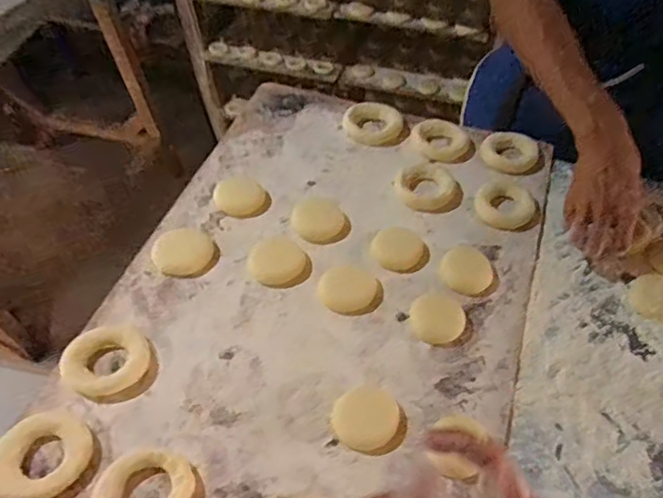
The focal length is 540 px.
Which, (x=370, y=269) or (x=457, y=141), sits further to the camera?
(x=457, y=141)

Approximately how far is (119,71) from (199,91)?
228 mm

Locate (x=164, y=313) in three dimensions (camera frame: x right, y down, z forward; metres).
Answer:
(-0.163, 0.070, 0.587)

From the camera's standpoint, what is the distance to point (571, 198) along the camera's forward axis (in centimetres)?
58.5

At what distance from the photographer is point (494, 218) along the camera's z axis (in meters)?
0.629

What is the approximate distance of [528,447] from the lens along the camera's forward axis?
46.3 cm

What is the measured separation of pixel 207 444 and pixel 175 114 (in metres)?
1.685

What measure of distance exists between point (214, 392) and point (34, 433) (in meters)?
0.145

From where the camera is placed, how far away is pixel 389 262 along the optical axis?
610 mm

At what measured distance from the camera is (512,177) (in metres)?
0.674

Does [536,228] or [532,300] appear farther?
[536,228]

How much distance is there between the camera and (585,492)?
428mm

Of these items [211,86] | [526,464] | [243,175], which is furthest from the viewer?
[211,86]

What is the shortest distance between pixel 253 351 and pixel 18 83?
1887 mm

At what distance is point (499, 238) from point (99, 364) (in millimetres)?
435

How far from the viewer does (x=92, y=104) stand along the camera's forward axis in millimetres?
2015

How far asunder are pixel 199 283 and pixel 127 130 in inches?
62.17

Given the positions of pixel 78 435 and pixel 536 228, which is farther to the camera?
pixel 536 228

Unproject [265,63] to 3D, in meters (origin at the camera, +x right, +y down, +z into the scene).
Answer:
(-0.177, -0.542, 1.776)

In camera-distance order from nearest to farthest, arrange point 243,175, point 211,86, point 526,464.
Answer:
point 526,464
point 243,175
point 211,86

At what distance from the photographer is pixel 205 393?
0.520 meters

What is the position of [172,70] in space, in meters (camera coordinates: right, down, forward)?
(-0.477, -0.550, 1.938)

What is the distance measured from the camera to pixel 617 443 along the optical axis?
1.488 ft
